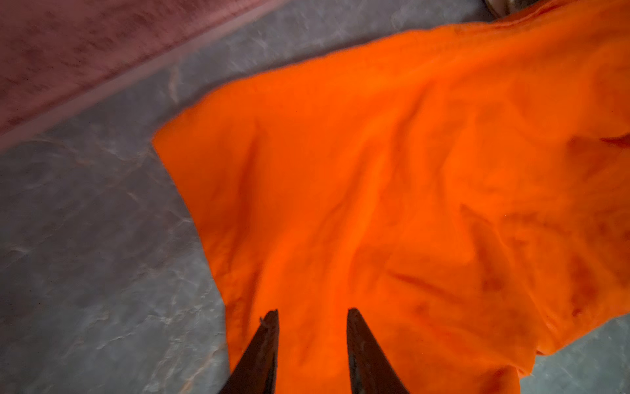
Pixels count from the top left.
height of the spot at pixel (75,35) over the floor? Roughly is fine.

32 mm

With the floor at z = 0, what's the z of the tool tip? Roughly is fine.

111 mm

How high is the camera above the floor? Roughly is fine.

213 mm

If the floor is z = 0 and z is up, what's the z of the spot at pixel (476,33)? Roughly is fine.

38 mm

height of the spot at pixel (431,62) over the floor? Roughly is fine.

24 mm

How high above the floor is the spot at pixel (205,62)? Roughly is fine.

0 mm

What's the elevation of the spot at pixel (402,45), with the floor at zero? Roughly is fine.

33 mm

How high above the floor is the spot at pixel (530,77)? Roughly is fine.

18 mm

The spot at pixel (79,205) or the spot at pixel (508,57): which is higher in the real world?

the spot at pixel (508,57)

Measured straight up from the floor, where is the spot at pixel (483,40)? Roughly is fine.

36 mm

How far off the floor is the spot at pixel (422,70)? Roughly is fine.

18 mm

